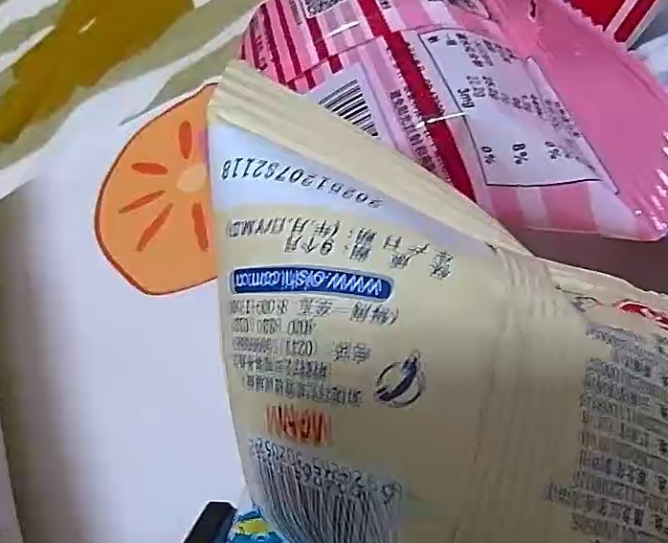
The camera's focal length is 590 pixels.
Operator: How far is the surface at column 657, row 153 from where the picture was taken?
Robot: 9.2 centimeters from the camera.
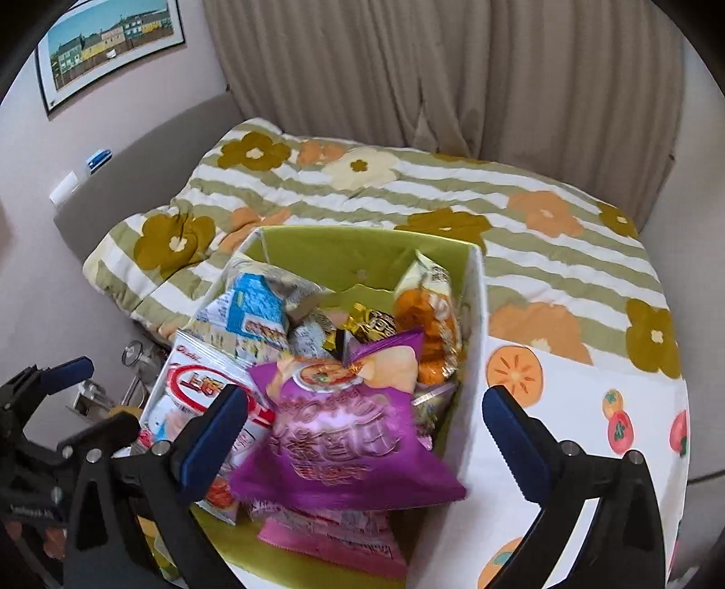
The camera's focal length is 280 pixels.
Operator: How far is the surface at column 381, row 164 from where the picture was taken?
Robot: 92.4 centimeters from the camera.
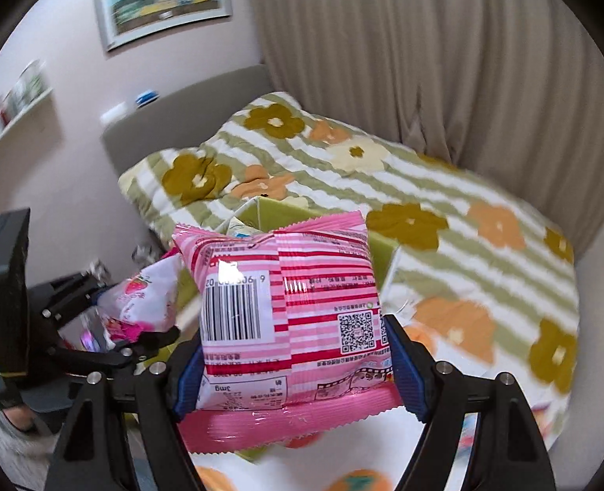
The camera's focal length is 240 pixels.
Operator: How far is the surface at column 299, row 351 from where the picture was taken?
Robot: 7.6 centimeters from the camera.
